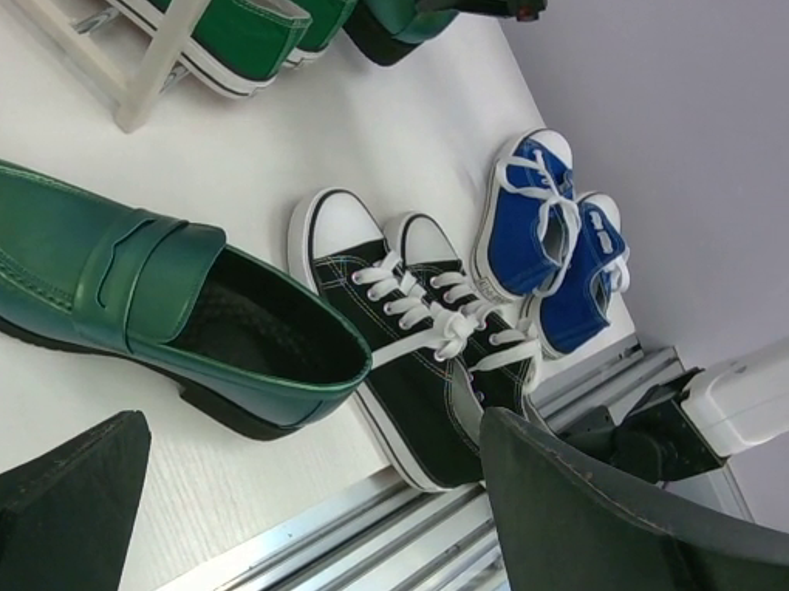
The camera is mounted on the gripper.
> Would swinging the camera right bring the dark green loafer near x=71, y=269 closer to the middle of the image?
no
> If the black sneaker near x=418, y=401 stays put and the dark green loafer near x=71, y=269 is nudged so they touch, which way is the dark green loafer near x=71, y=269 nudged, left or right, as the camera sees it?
right
